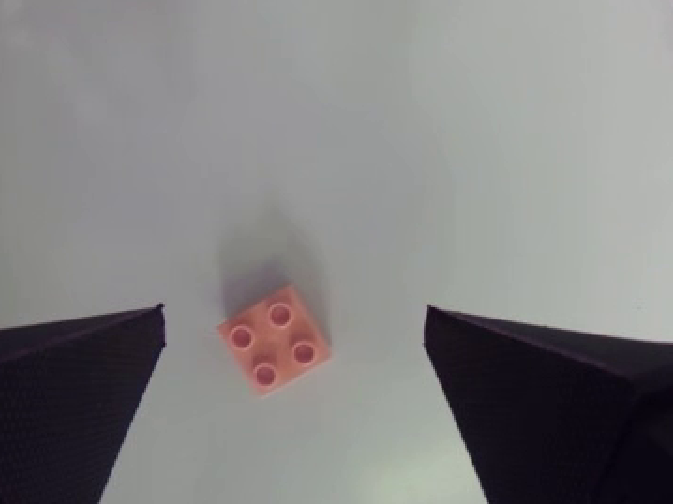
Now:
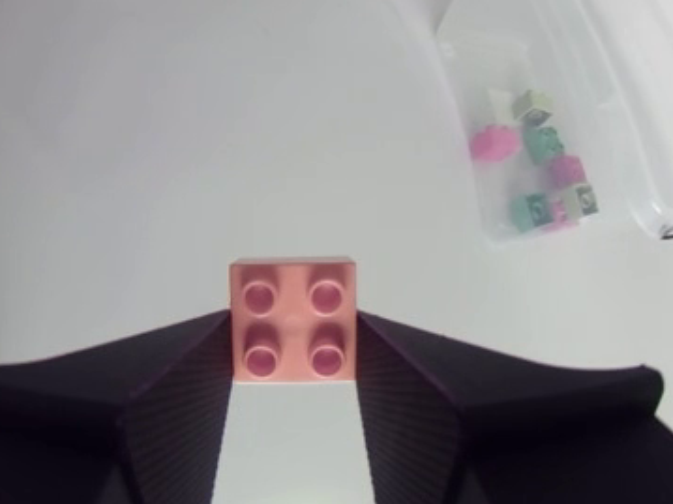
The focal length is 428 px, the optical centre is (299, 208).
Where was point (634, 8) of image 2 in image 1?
out of view
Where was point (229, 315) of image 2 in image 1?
on the gripper
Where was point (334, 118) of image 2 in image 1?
out of view
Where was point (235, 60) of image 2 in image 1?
out of view
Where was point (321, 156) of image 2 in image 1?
[541, 19]
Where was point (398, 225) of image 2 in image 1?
[646, 112]
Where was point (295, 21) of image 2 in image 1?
out of view
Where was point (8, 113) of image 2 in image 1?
[71, 19]
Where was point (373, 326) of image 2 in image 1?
on the gripper
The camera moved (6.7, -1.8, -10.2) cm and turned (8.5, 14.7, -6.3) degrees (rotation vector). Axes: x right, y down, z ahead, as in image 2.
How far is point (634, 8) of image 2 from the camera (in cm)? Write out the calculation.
In image 1: out of view, so can't triangulate
Depth ≈ 27.8 cm
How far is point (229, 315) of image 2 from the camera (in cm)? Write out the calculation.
In image 1: it moves with the camera, so can't triangulate
Depth ≈ 9.7 cm
